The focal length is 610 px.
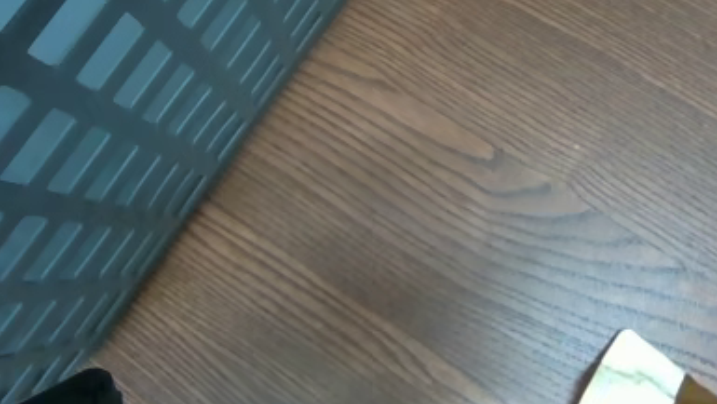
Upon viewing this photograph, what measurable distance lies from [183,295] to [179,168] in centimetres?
11.0

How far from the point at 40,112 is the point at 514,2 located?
0.936 ft

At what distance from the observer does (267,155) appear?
1.249 ft

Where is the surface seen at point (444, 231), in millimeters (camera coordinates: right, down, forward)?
(52, 18, 359)

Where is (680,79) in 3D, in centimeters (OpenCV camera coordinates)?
(19.9, -7.6, 35.1)

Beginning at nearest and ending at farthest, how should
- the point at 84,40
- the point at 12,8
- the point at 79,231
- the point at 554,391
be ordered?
the point at 12,8 < the point at 84,40 < the point at 79,231 < the point at 554,391

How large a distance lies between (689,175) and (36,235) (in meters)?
0.333

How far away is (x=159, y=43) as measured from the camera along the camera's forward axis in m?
0.220

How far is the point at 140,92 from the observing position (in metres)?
0.225

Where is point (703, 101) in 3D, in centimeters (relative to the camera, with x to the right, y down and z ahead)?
(21.2, -6.2, 34.7)

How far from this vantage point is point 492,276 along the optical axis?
0.351m

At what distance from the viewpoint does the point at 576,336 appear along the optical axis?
33.9 cm

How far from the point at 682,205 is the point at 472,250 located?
0.129 meters

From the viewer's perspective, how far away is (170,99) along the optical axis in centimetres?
24.7

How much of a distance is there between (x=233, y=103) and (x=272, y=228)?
0.095m

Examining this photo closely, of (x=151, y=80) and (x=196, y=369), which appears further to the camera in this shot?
(x=196, y=369)

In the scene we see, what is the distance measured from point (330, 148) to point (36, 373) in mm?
189

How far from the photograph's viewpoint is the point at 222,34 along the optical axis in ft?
0.830

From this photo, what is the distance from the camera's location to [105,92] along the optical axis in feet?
0.683

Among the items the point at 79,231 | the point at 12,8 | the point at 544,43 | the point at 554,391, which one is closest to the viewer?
the point at 12,8

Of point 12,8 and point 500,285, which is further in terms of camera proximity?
point 500,285

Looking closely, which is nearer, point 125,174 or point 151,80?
point 151,80

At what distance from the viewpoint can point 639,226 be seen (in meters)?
0.342
